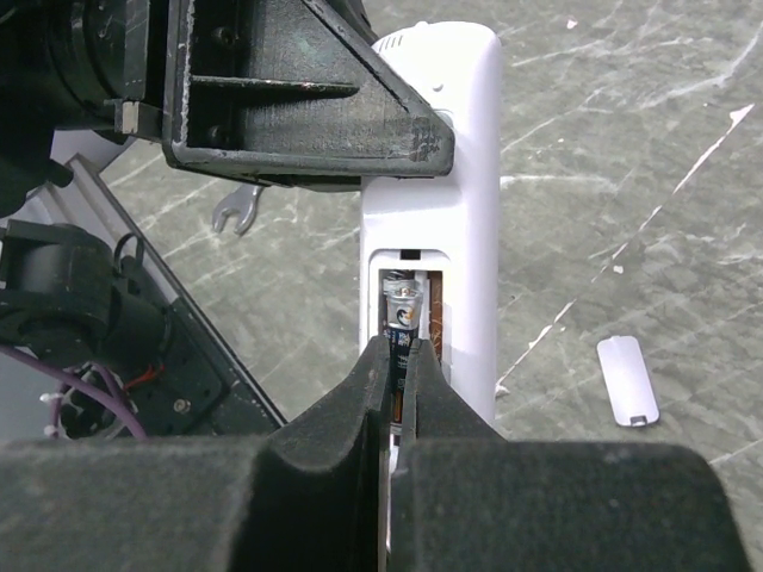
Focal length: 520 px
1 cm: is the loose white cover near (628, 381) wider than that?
Yes
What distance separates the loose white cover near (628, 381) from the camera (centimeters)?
I'd estimate 34.3 cm.
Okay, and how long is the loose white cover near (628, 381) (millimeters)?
Somewhere around 62 mm.
